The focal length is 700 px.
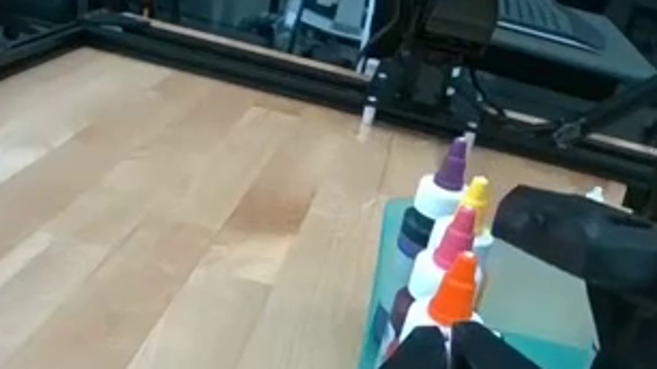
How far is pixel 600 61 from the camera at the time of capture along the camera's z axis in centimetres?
91.3

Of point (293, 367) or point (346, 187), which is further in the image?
point (346, 187)

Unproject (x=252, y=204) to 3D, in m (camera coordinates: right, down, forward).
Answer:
(-0.055, 0.016, 0.517)

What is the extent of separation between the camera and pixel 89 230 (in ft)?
1.439

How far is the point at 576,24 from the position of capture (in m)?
1.092

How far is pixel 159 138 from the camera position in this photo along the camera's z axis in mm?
600

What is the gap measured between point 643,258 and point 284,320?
21.7 centimetres

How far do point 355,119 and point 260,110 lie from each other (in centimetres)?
10.8

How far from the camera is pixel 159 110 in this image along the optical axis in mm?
661

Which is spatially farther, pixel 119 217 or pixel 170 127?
pixel 170 127

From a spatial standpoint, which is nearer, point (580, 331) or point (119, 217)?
point (580, 331)

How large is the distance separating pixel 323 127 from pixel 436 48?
0.459ft

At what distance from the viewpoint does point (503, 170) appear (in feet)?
2.294

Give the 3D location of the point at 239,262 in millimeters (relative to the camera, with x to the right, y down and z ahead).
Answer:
(-55, 50, 439)

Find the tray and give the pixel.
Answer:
[563,361]

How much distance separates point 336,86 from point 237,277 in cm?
42.1

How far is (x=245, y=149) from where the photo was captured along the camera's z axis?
24.39 inches

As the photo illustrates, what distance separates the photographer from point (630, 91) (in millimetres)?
752
